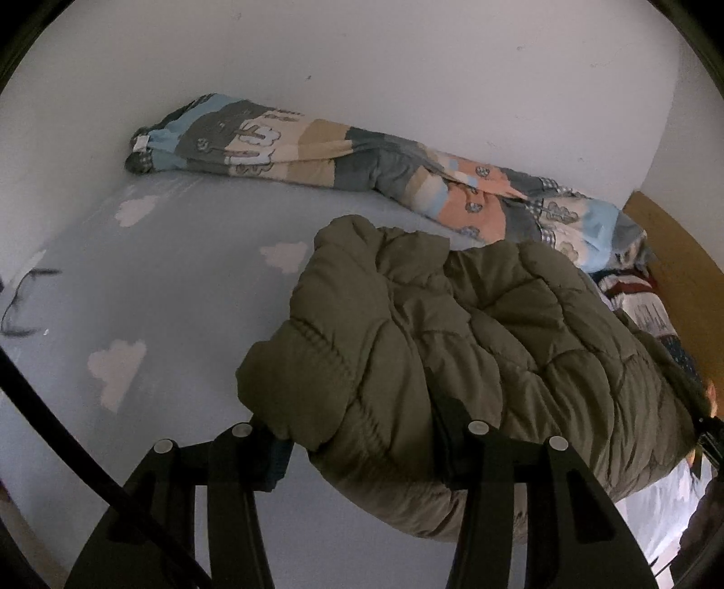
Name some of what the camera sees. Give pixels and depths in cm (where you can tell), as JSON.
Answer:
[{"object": "dark cord", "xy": [18, 293]}, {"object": "white wall", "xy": [362, 68], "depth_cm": 75.1}, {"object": "olive puffer jacket", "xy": [453, 326]}, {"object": "rolled patchwork quilt", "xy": [317, 150], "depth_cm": 57.5}, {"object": "light blue sheet", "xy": [181, 281], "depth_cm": 33.5}]

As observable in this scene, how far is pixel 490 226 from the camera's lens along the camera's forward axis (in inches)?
23.39

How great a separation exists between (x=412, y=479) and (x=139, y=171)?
892mm

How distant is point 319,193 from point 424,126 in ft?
1.981

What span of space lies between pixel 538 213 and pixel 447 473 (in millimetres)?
819

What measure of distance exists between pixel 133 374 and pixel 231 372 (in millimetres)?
123

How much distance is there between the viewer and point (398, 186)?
2.014 feet

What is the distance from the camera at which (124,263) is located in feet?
1.076

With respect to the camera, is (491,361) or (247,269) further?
(247,269)

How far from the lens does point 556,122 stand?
73.4 centimetres

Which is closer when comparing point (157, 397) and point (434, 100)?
point (157, 397)

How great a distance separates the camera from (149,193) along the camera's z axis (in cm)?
48.1

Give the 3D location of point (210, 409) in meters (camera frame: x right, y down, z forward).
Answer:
(-0.149, 0.106, 0.233)

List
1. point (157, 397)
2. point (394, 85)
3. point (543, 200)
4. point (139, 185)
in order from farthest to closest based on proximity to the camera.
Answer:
1. point (394, 85)
2. point (543, 200)
3. point (139, 185)
4. point (157, 397)

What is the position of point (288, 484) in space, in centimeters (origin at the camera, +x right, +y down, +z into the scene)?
(-6.6, 16.3, 20.7)

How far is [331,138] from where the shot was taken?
0.599 metres

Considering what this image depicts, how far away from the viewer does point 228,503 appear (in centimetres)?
4.6

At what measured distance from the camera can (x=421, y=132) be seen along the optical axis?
904mm
